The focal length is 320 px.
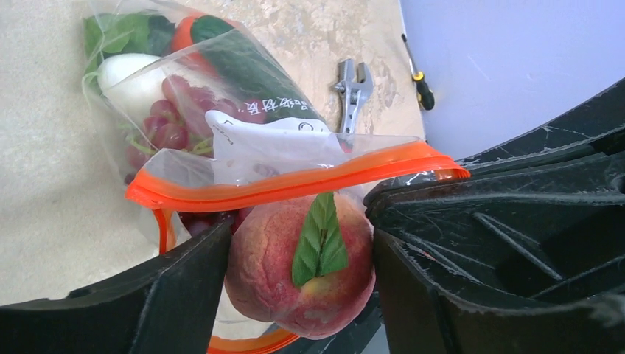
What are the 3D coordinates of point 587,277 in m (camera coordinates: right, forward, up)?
(0.092, 0.107, -0.034)

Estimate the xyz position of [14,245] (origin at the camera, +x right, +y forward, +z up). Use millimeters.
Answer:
(-190, 198, -42)

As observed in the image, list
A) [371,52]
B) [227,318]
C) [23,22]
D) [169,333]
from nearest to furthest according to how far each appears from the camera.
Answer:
[169,333] < [23,22] < [227,318] < [371,52]

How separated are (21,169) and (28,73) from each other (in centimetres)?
6.2

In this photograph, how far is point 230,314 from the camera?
1.014ft

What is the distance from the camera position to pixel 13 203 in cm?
19.8

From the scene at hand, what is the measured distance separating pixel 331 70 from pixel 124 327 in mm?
399

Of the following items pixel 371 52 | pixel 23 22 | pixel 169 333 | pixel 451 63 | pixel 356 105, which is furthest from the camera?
pixel 451 63

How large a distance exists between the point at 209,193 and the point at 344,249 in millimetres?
54

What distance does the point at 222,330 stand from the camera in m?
0.304

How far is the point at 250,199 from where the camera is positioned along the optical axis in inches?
4.41

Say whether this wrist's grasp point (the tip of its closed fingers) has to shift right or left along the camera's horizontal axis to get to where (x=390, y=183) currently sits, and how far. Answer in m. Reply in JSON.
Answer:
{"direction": "right", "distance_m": 0.034}

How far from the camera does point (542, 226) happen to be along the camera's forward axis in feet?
0.353

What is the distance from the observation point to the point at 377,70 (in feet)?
1.648

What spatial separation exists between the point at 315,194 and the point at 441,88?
60.8 centimetres

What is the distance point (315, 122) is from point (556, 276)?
0.368 feet

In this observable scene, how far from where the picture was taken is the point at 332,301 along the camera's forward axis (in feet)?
0.393

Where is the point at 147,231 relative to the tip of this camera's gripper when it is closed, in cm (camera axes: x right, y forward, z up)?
(-12.7, 10.3, -1.8)

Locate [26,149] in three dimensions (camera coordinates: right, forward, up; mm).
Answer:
(-187, 202, 19)

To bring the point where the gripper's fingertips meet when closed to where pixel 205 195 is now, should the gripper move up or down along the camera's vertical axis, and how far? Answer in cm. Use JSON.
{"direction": "up", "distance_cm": 1.8}

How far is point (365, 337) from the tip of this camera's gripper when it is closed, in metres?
0.380

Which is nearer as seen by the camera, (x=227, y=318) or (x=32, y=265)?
(x=32, y=265)

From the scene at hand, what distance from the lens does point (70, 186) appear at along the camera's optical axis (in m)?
0.218

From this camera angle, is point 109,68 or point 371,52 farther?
point 371,52

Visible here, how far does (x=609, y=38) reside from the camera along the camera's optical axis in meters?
0.459

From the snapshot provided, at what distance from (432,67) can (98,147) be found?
1.935 feet
